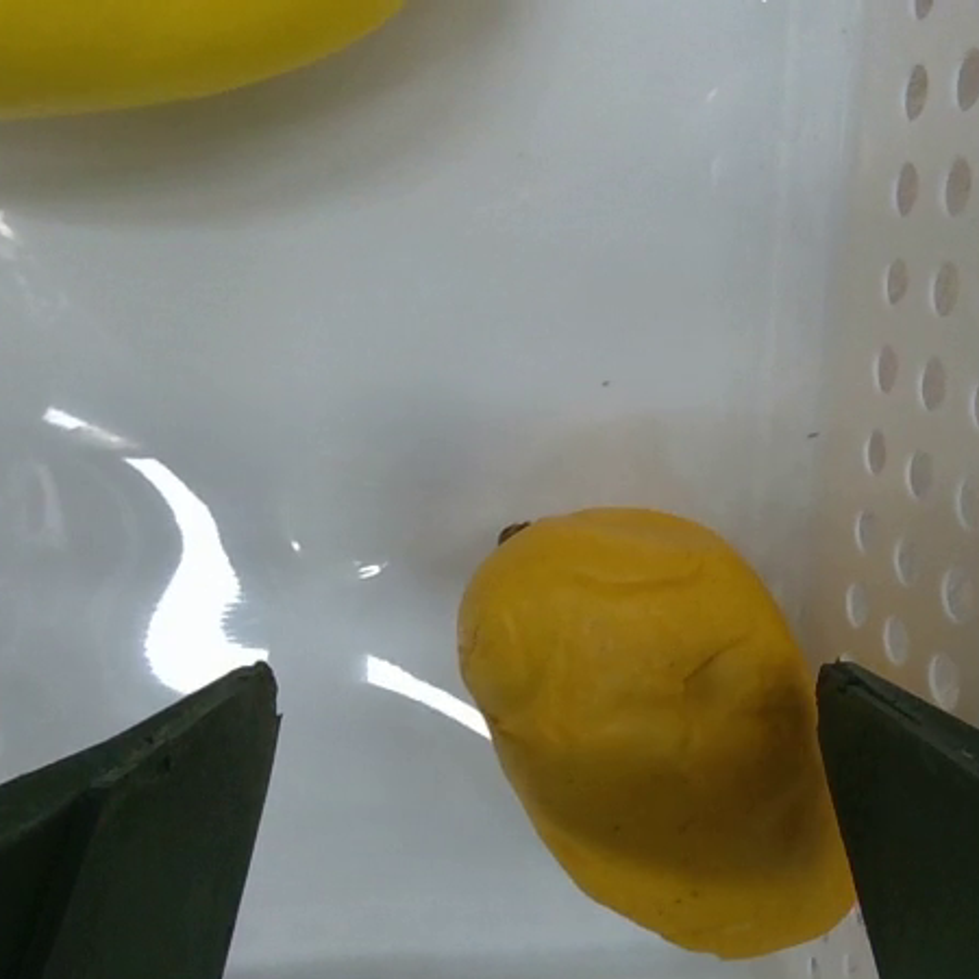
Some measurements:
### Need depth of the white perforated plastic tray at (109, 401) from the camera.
174 mm

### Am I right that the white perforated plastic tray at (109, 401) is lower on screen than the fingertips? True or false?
false

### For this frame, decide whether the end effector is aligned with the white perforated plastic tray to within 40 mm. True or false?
false

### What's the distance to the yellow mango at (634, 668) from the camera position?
142 mm

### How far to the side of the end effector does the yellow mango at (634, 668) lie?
right by 13 mm

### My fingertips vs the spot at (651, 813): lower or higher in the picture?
higher

